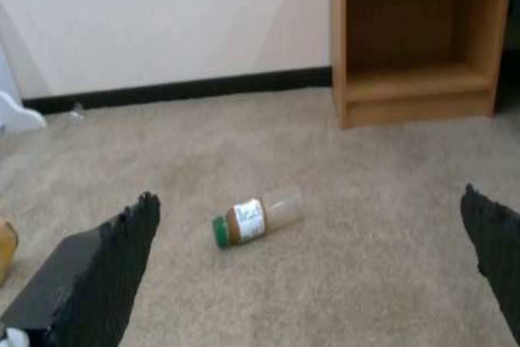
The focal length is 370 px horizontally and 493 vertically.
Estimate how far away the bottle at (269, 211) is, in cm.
66.4
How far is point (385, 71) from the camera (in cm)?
108.6
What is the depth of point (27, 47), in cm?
125.6
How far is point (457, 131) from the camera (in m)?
0.91
